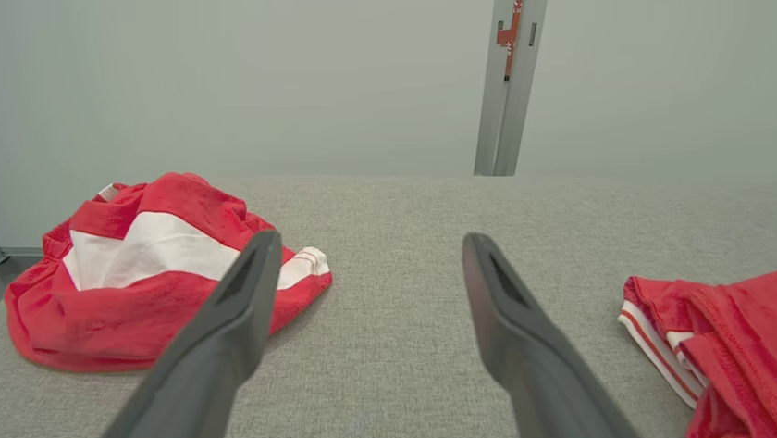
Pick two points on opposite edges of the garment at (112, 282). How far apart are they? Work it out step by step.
Physical size ~ 14.7 cm
Edges: (41, 363), (204, 180)
Size in pixels = sqrt((204 - 41)**2 + (363 - 180)**2) = 245 px
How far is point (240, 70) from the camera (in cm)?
73.8
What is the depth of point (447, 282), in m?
0.320
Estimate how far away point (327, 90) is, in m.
0.752
